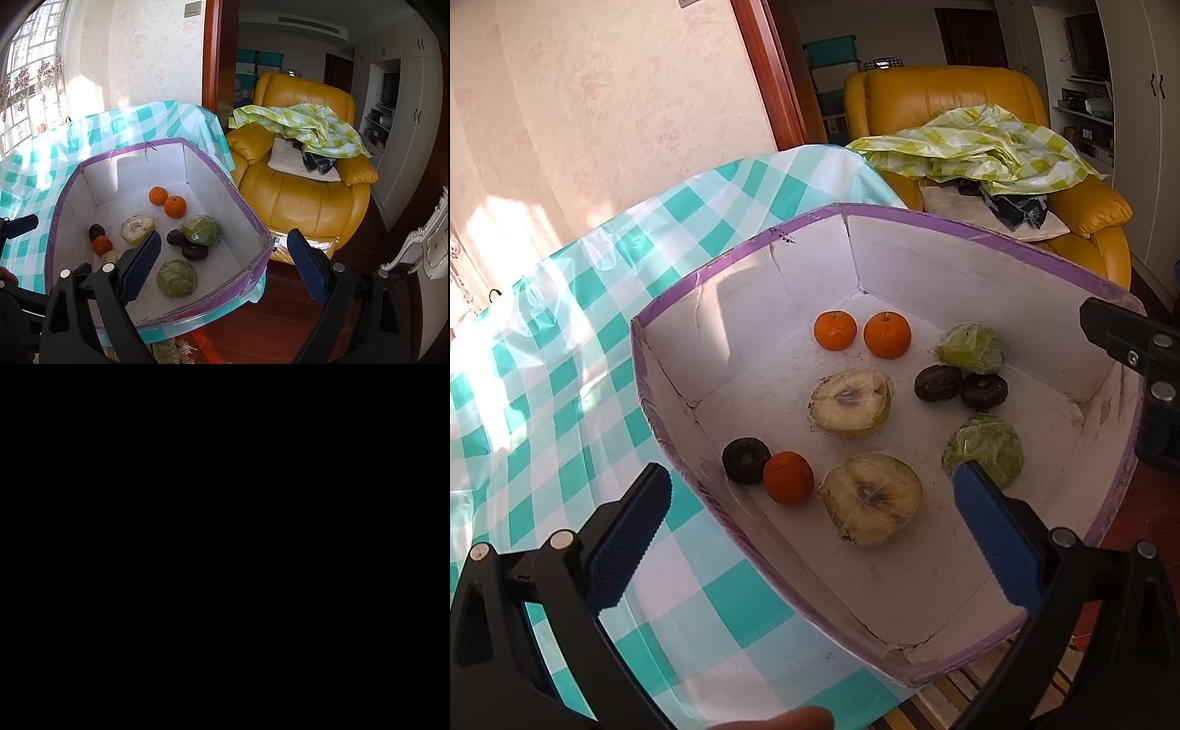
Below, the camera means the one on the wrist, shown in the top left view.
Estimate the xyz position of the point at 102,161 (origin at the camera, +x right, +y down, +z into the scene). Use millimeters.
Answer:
(-259, -50, 295)

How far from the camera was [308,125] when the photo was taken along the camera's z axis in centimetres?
88.1

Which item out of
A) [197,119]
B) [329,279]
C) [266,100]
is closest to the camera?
[329,279]

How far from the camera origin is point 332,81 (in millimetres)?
3169

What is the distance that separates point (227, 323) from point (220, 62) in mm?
1253

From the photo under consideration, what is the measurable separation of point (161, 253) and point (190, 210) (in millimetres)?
111

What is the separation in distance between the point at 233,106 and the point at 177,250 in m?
0.890

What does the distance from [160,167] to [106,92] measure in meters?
1.050

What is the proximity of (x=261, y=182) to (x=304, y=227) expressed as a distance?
31.6 centimetres

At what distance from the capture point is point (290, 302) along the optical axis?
758 millimetres

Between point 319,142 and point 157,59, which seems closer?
point 157,59

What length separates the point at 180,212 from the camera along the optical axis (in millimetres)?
313

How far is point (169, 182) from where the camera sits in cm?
39.8

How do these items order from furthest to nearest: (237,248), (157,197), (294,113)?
(294,113) > (157,197) > (237,248)

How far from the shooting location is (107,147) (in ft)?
1.701

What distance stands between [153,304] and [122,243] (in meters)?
0.131

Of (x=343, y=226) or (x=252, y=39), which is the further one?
(x=252, y=39)

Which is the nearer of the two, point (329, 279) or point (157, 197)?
point (329, 279)

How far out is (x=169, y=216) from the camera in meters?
0.317

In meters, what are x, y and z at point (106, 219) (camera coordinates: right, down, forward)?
(-0.253, 0.071, 0.298)

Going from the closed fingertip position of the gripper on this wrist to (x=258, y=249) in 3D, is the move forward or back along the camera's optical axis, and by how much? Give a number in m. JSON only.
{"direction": "forward", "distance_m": 0.050}

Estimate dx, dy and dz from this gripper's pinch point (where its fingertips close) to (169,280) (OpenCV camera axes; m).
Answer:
(-0.072, 0.086, 0.061)

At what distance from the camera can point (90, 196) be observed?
0.294m

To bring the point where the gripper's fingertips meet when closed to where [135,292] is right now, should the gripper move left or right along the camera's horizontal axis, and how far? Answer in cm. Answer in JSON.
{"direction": "left", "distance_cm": 4.8}

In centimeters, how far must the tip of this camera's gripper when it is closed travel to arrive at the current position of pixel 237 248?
12.6

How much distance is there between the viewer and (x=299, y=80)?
1069 millimetres

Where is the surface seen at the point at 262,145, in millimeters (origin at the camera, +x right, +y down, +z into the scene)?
(219, -231, 962)
